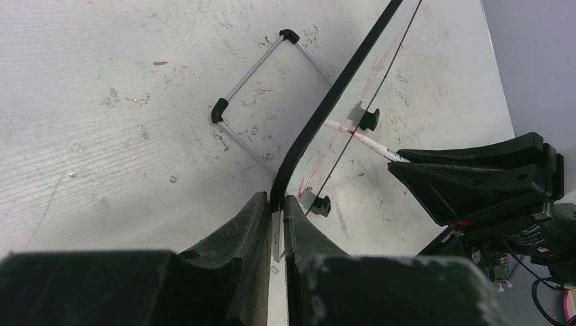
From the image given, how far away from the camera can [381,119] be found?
43.1 centimetres

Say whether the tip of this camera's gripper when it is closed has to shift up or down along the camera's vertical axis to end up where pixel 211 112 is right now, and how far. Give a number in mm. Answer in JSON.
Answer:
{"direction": "up", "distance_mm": 72}

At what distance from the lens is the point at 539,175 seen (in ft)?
0.736

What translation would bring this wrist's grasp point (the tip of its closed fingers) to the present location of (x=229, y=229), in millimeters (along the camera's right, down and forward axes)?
(-13, 3, -55)

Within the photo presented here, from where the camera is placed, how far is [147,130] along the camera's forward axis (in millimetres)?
263

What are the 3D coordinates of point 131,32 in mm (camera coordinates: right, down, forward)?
(-140, -121, 263)

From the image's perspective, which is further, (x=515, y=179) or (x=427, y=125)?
(x=427, y=125)

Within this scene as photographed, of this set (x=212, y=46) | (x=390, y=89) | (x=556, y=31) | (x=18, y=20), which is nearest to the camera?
(x=18, y=20)

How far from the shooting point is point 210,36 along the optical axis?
302mm

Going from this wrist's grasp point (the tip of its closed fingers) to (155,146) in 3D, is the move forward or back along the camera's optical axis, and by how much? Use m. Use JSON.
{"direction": "forward", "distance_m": 0.116}

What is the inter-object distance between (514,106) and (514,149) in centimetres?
60.4

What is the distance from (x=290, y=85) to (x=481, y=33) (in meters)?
0.535

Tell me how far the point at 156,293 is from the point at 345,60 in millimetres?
414

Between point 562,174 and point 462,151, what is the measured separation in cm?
7.4

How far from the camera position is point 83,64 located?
0.793 ft

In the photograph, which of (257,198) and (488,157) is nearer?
(257,198)

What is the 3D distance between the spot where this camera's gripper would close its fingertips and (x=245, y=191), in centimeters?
16.4

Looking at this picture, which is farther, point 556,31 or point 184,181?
point 556,31

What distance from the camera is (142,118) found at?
0.858 feet

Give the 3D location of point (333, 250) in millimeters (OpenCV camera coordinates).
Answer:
(13, 22, 78)

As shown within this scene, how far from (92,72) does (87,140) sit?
0.058m

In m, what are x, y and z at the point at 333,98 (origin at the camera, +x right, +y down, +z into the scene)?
(0.021, -0.030, 0.132)

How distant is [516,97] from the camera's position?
0.705 meters

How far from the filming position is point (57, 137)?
0.228m

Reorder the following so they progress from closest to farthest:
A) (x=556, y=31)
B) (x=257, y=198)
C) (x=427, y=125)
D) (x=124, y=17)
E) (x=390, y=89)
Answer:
1. (x=257, y=198)
2. (x=124, y=17)
3. (x=390, y=89)
4. (x=427, y=125)
5. (x=556, y=31)

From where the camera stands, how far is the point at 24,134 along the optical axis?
21.8 cm

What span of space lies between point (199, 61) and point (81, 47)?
0.322 feet
